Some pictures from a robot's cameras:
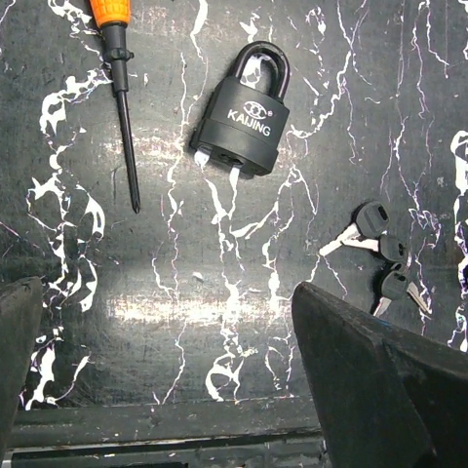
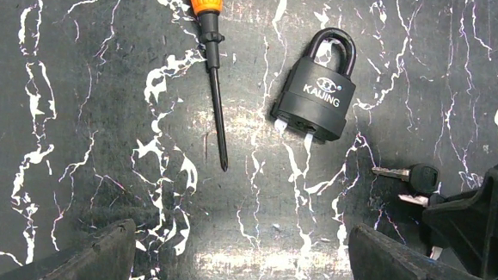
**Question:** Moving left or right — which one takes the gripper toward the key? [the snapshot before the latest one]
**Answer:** Right.

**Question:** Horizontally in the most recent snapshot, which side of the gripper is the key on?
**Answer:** Right.

